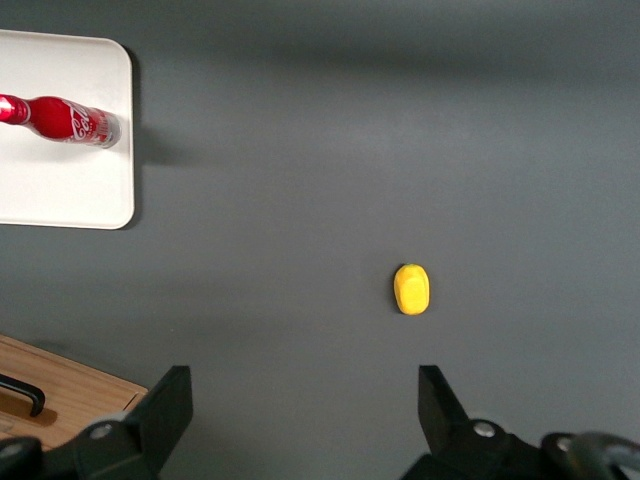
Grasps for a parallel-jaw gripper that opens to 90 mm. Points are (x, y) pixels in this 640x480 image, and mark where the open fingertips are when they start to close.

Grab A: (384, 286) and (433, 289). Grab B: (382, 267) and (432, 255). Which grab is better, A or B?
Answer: A

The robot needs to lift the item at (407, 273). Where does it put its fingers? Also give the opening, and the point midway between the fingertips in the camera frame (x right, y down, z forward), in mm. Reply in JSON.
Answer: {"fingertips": [[387, 287], [430, 285]], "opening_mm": 69, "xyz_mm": [132, 73, 606]}

